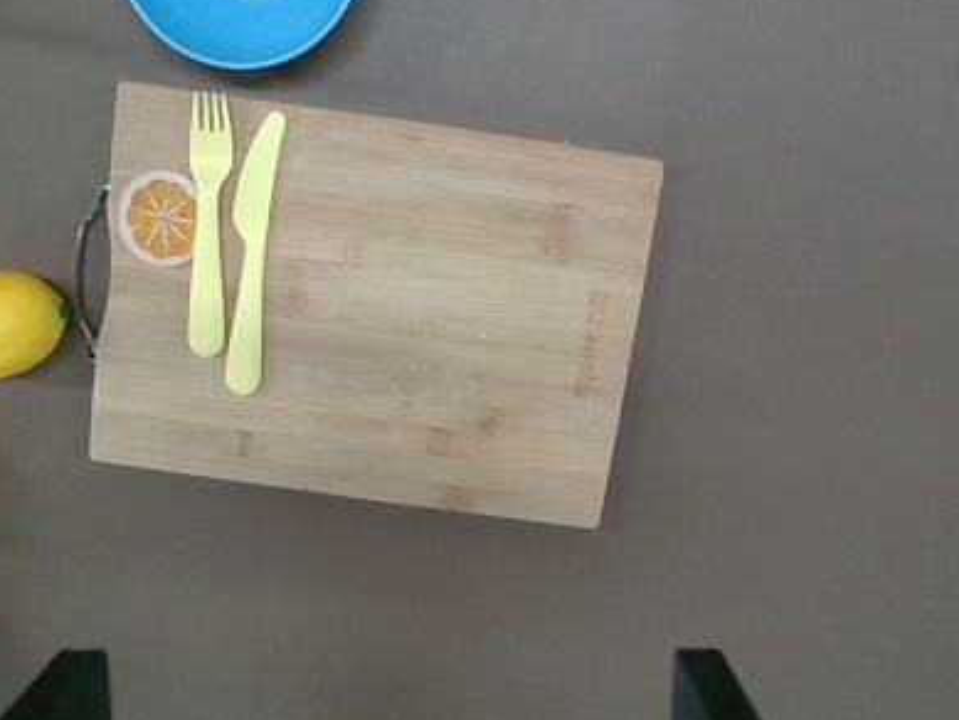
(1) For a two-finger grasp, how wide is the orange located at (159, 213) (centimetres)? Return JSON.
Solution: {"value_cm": 4.8}
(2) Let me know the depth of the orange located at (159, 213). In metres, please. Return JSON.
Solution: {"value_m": 0.575}
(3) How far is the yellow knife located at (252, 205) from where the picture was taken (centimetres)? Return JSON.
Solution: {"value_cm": 57.5}
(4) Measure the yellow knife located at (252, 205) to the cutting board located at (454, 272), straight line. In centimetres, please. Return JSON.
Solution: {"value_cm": 12.8}
